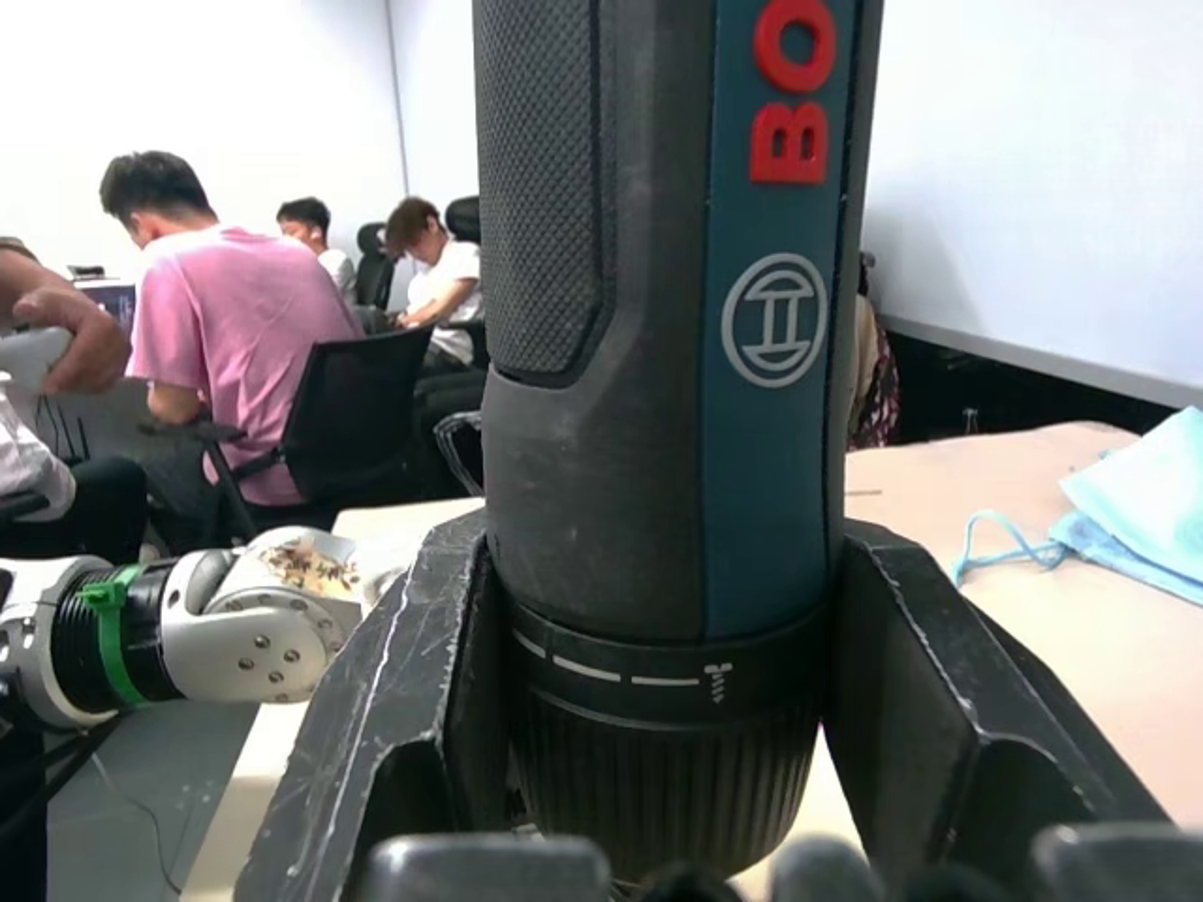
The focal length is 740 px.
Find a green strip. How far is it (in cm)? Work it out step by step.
Pixel: (102, 596)
Endpoints: (110, 579), (117, 693)
Size in the image = √((117 − 110)² + (693 − 579)²) = 114 px
True size ≈ 4.3 cm
Distance = focal length × true size ÷ size in the image = 740 × 4.3 ÷ 114 = 27.9 cm
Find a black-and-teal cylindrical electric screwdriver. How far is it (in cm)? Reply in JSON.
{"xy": [673, 145], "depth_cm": 5.7}
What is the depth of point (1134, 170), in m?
0.80
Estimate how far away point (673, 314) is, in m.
0.06
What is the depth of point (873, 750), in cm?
7.0
